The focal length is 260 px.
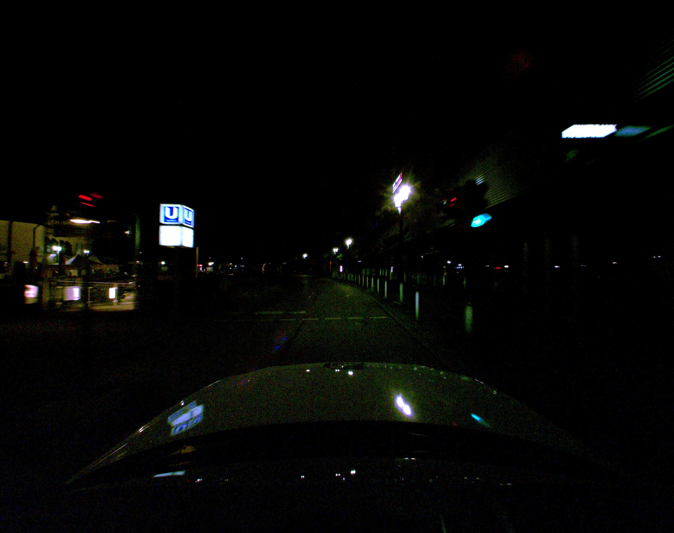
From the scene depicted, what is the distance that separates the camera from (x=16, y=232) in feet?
95.0

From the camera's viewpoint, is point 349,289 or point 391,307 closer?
point 391,307

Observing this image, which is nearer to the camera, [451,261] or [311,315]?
[311,315]

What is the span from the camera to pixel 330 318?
8050 mm

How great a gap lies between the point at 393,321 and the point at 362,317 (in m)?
1.05

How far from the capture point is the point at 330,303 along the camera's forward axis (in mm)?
11480

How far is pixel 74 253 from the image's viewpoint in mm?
40388

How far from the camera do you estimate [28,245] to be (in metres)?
29.7

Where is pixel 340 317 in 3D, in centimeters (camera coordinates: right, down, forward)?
(16, 158, 810)

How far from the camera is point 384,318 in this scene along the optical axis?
7.73 metres

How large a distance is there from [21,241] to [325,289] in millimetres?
36195

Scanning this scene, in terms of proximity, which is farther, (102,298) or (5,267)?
(5,267)

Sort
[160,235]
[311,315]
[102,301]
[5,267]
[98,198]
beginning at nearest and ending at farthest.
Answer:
[98,198]
[311,315]
[160,235]
[102,301]
[5,267]

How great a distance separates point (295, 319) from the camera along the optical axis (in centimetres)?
787

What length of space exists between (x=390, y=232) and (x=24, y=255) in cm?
4040

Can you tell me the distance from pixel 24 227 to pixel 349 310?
41156 mm

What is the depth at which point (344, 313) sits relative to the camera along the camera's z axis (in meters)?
8.67

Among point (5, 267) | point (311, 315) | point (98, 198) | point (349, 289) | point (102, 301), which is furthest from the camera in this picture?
point (5, 267)

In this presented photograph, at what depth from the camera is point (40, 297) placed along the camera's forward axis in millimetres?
9408

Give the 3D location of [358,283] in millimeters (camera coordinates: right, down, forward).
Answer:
(2084, 1564, 23958)

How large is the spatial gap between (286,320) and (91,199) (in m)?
5.11

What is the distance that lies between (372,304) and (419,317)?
3.14m

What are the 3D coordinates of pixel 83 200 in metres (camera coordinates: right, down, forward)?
(-4.61, -1.19, 4.77)
